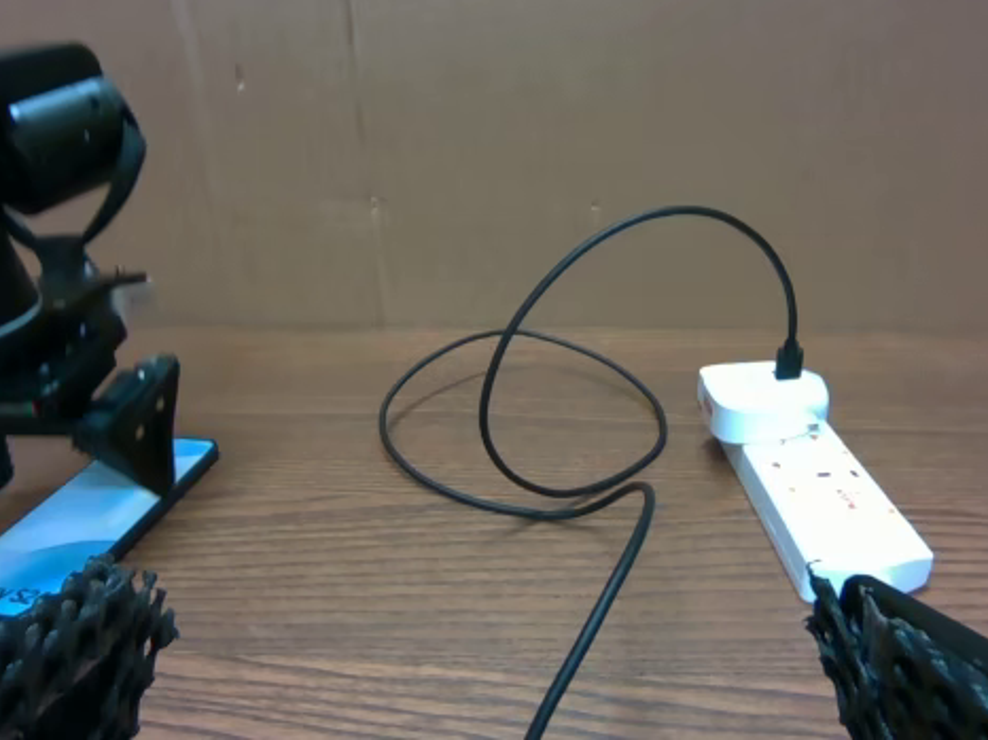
| hand lateral shift for the phone | 231mm left. |
